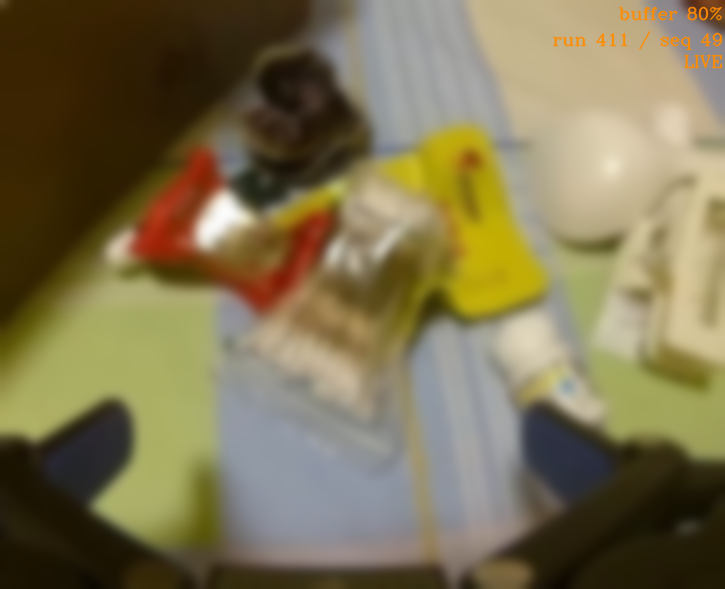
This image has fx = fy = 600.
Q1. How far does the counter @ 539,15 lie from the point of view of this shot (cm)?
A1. Approximately 34.1cm

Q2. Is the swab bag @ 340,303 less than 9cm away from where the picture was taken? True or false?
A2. False

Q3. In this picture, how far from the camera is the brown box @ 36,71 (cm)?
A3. Approximately 16.0cm

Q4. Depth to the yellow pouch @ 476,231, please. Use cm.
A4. Approximately 23.9cm

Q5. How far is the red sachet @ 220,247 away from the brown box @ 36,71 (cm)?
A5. Approximately 9.2cm

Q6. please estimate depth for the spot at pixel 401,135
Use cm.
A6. Approximately 27.9cm

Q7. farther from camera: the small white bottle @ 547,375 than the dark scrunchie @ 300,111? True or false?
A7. False

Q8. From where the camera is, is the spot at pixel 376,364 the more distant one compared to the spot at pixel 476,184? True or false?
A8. False

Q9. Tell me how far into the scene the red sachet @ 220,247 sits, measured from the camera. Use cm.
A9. Approximately 21.4cm

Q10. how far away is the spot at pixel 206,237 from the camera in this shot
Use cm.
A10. Approximately 21.4cm

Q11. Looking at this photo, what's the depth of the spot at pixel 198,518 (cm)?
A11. Approximately 18.9cm

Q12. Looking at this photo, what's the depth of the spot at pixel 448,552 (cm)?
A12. Approximately 18.9cm

